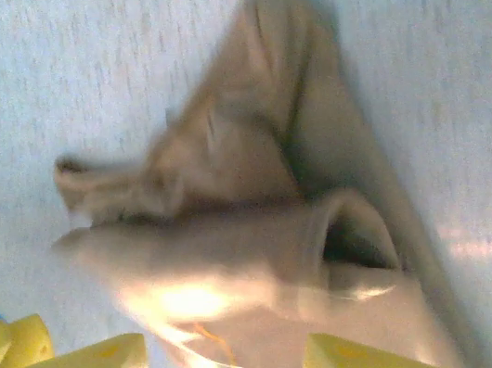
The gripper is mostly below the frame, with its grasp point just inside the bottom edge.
Left/right offset of the tan fabric at (270,133) with respect to the end effector? Measure in centimetres. right: 2.1
How far must the end effector move forward until its tips are level with the tan fabric at (270,133)? Measure in centimetres. Leave out the unit. 9.4
